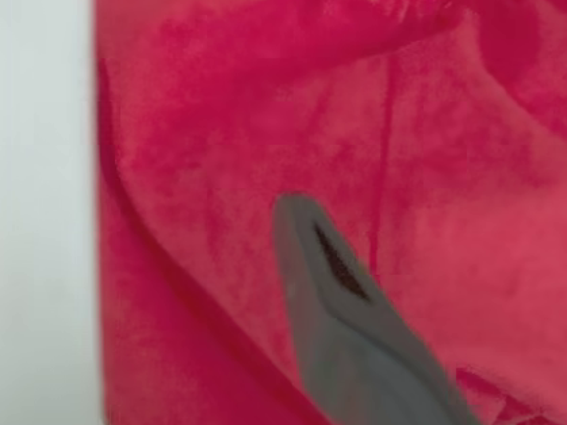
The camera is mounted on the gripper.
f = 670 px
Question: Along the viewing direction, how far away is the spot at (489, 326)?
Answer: Roughly 0.137 m from the viewpoint.

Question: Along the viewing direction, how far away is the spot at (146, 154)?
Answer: Roughly 0.136 m from the viewpoint.

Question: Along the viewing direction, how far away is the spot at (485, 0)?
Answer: Roughly 0.156 m from the viewpoint.

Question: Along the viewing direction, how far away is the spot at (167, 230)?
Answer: Roughly 0.135 m from the viewpoint.

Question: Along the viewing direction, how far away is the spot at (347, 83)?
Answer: Roughly 0.145 m from the viewpoint.

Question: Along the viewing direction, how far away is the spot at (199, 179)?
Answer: Roughly 0.137 m from the viewpoint.

